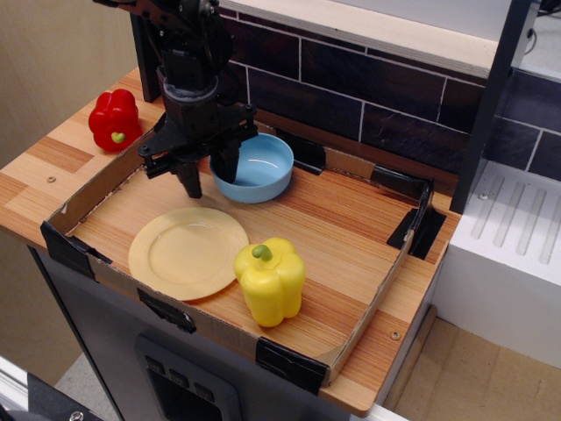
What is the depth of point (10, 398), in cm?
25.2
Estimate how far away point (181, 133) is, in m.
0.42
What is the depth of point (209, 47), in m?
0.35
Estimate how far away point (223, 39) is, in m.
0.37
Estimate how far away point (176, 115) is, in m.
0.41
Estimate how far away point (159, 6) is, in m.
0.30
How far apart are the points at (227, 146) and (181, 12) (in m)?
0.14
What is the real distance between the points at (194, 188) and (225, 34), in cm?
13.5
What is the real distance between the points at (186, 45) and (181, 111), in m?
0.05
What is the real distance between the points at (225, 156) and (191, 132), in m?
0.04
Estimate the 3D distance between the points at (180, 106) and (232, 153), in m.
0.07
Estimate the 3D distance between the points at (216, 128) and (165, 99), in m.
0.05
